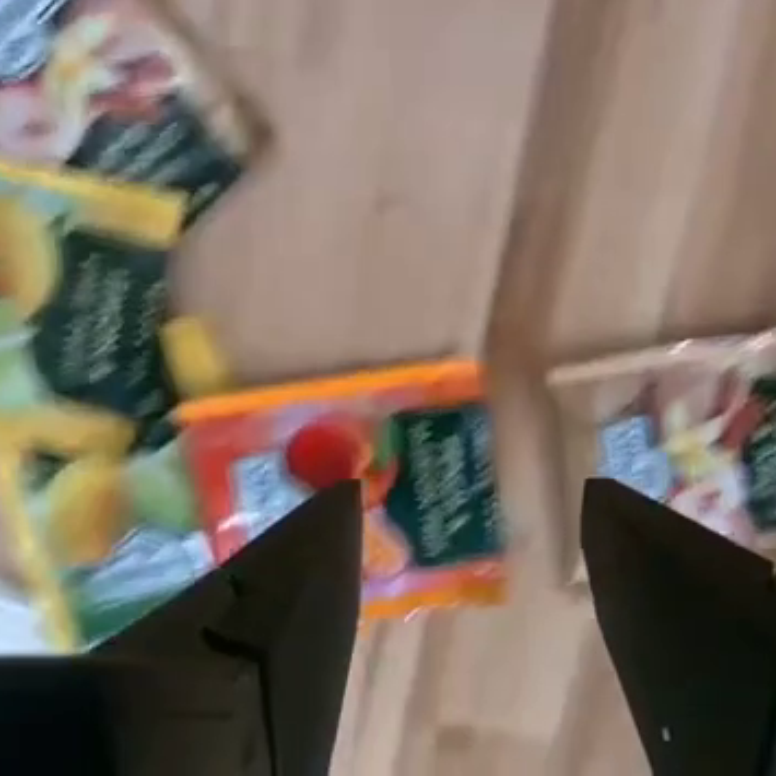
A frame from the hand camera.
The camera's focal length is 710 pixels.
To push the red-orange packet at [388, 427] closer to the yellow lemon-lime tea packet at [14, 276], which way in the camera image should the gripper shove it, left or right?
=> left
For a loop over y counting down from height-1 in top-left-origin pixel coordinates, which is reached first, the red-orange packet at [388, 427] or the yellow lemon-lime tea packet at [14, 276]?
=> the red-orange packet
If the red-orange packet at [388, 427] were moved halfway toward the yellow lemon-lime tea packet at [14, 276], would it then be right of the yellow lemon-lime tea packet at [14, 276] in the camera's view?
=> yes
To crop the red-orange packet at [388, 427] out of the photo while keeping the yellow lemon-lime tea packet at [14, 276], which edge should you trim from: bottom or top?
=> bottom
